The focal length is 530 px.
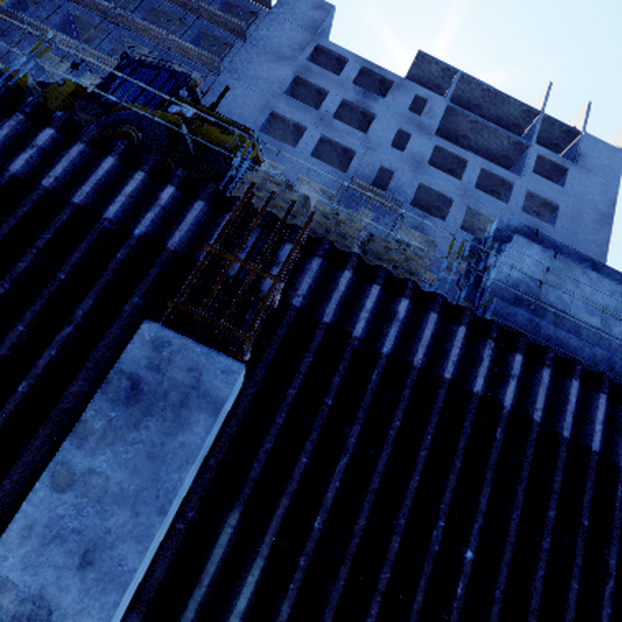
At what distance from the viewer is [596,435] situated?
7.95 metres

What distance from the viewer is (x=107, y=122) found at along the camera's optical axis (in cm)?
1094

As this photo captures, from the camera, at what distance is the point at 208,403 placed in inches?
117

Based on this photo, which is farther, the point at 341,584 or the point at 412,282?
the point at 412,282

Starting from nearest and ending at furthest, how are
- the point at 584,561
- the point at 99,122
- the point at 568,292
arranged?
the point at 584,561 < the point at 568,292 < the point at 99,122

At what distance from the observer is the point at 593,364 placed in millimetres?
9042

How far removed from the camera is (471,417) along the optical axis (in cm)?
777

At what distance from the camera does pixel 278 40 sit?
3931 cm

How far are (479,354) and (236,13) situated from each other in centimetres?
4296

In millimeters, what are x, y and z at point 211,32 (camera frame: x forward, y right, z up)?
(38578, -7574, 21338)

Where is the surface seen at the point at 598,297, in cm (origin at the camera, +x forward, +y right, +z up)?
(950, 546, 27)

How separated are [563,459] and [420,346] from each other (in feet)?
8.69

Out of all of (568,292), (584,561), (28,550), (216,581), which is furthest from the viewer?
(568,292)

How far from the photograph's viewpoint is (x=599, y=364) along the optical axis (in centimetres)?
906

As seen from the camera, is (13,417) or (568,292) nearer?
(13,417)

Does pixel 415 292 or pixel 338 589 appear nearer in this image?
pixel 338 589

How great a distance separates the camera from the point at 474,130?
4137cm

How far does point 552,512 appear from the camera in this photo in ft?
24.7

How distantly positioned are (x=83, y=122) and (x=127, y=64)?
1943 millimetres

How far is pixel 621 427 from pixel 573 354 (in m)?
1.42

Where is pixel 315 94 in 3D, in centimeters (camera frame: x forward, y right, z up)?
(4028, 35, 1737)

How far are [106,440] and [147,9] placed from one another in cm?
4394

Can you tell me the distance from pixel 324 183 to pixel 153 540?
34.8 meters
